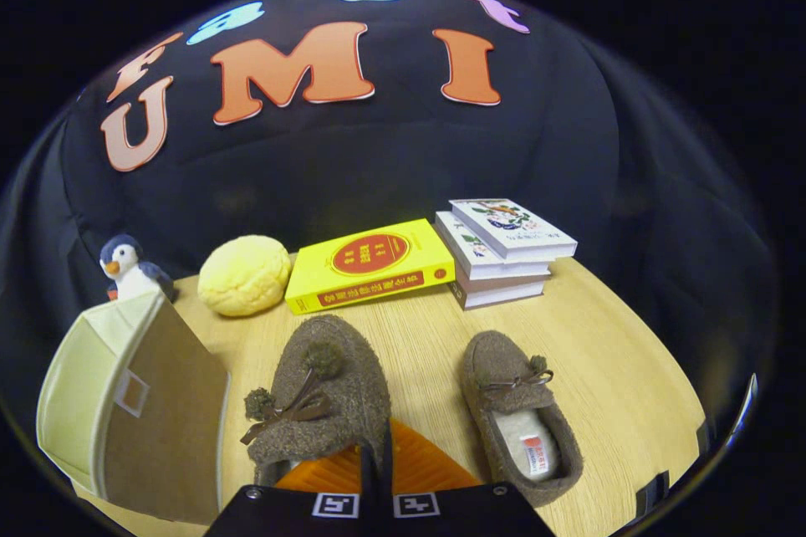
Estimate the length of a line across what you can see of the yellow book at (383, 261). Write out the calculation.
True span ≈ 27.1 cm
Opposite edges: (288, 282), (447, 247)
Span in the image = sqrt((447 - 288)^2 + (282 - 247)^2) = 163 px
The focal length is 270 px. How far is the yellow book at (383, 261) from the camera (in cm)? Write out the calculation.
Depth = focal length * true span / span in the image = 270 * 27.1 / 163 = 44.9 cm
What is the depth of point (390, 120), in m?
0.472
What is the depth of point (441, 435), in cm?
24.7
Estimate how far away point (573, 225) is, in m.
0.668
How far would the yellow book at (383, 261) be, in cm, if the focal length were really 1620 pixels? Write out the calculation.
Depth = focal length * true span / span in the image = 1620 * 27.1 / 163 = 269.3 cm
